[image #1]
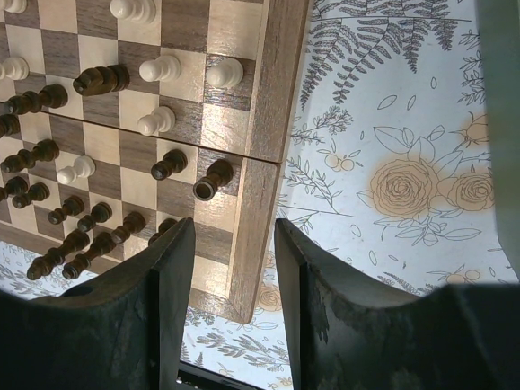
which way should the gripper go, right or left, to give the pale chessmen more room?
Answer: right
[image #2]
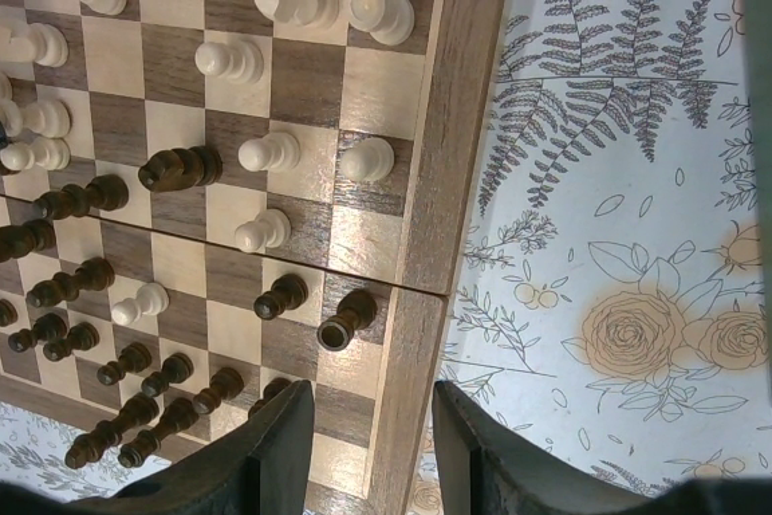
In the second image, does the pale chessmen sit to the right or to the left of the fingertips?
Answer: left
